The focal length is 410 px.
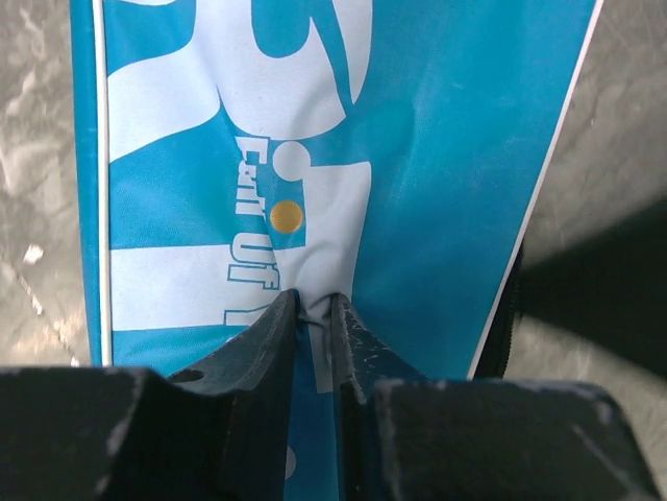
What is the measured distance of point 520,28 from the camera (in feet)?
0.539

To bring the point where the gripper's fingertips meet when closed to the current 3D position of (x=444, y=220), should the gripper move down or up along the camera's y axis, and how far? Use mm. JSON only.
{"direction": "up", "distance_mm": 31}

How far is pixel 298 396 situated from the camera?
0.498ft

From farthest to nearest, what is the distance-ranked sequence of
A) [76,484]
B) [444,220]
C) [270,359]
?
[444,220] → [270,359] → [76,484]

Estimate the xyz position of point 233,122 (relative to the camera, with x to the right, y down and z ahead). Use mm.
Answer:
(-37, -49, 153)

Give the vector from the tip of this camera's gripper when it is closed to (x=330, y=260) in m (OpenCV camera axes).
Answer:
(0.005, -0.015, 0.006)

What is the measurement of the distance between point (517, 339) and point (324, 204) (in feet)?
0.336

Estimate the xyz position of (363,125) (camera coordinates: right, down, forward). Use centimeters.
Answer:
(1.2, -5.1, 16.2)

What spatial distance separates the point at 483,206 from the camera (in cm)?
16.7

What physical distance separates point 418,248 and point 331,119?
0.061 metres

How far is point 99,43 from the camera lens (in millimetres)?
146

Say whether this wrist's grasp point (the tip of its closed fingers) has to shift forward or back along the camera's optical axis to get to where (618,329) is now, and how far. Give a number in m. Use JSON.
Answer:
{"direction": "back", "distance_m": 0.029}

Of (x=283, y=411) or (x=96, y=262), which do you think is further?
(x=96, y=262)

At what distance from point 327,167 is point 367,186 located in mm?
17

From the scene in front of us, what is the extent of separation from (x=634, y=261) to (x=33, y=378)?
133mm

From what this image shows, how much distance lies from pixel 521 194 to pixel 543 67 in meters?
0.053

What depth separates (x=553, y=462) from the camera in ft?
0.099

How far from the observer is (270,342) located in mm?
96

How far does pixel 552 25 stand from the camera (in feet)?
0.535

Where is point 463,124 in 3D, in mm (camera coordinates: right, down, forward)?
(54, -52, 166)

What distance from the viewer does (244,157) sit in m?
0.153

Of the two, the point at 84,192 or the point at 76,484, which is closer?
the point at 76,484

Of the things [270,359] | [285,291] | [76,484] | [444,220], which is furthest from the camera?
[444,220]

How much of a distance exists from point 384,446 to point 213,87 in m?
0.152

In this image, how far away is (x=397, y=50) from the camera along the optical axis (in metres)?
0.164

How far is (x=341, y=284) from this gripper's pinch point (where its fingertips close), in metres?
0.013

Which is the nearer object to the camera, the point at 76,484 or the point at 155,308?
the point at 76,484
